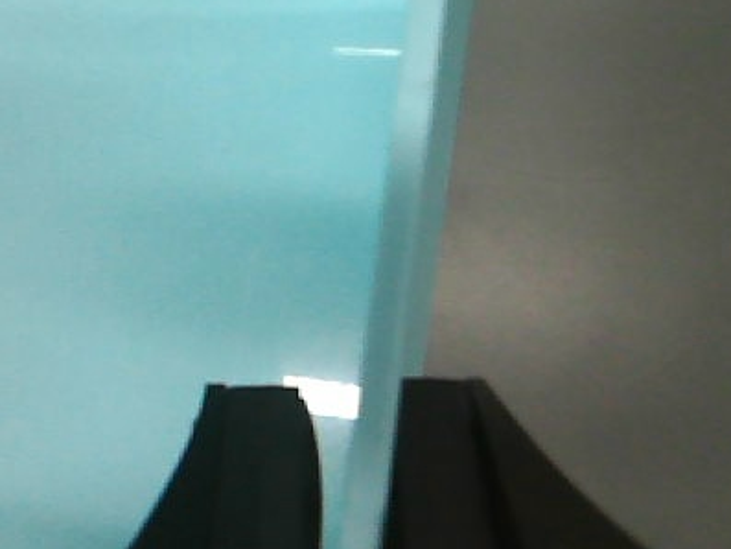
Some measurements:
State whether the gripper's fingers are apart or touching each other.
Apart
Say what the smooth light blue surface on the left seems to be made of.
Shiny plastic, by the look of it
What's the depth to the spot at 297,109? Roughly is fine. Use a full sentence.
From the viewpoint of this photo, the spot at 297,109 is 20 cm away.
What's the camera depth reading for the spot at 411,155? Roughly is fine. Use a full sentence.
The camera sees the spot at 411,155 at a depth of 11 cm.
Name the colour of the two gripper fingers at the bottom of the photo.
The two gripper fingers are black.
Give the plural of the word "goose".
The plural of "goose" is "geese".
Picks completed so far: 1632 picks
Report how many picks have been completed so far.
So far, 1632 picks have been completed.
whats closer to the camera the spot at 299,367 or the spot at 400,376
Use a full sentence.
Between the spot at 299,367 and the spot at 400,376, the lens is nearest to the spot at 400,376.
